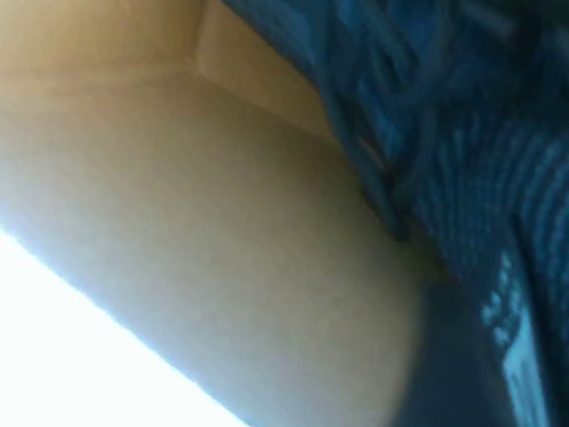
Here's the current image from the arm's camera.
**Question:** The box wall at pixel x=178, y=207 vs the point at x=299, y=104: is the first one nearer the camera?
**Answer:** Yes.

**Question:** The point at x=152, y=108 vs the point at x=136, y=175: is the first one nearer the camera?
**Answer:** No.

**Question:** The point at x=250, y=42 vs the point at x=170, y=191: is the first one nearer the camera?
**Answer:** No.

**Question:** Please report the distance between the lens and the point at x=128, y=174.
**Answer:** Approx. 0.203 m.

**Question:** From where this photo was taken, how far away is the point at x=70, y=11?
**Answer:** Approx. 0.230 m.

